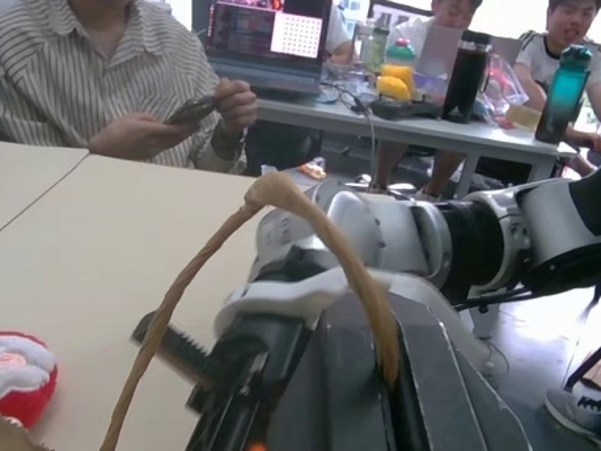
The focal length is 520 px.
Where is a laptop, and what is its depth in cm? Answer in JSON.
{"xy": [266, 37], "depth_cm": 120.3}
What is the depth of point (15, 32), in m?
0.851
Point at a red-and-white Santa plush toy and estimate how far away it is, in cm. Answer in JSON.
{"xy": [1, 369], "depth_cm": 31.5}
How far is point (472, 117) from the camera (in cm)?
123.6
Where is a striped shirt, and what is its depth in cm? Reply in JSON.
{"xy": [51, 91], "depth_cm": 87.5}
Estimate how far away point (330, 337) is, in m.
0.073
